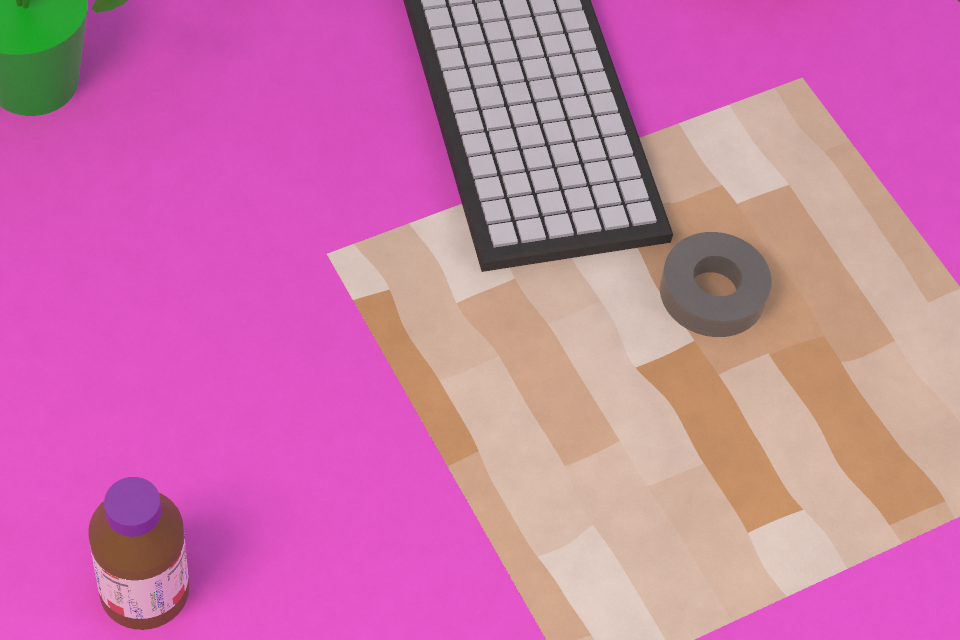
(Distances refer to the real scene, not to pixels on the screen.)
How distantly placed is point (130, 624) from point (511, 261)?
0.346m

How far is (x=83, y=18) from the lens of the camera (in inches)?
52.54

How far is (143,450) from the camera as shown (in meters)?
1.251

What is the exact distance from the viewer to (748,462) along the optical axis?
4.193 feet

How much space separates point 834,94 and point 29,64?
1.824ft

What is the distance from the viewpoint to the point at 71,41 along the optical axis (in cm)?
133.2

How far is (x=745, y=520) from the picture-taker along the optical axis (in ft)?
4.118

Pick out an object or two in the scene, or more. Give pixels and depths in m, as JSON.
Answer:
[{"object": "keyboard", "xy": [536, 130], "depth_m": 1.389}]

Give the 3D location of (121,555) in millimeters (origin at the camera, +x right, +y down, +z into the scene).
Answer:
(-196, 129, 1120)

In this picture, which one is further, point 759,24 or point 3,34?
point 759,24

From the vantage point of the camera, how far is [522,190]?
136.0cm

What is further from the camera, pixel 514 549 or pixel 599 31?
pixel 599 31

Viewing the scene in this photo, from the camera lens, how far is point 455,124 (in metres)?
1.391

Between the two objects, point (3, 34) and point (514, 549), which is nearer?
point (514, 549)

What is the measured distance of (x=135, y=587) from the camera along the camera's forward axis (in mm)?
1140

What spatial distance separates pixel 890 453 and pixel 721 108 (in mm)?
288

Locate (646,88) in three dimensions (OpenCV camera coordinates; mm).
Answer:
(117, -163, 1440)

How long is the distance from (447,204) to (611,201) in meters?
0.109
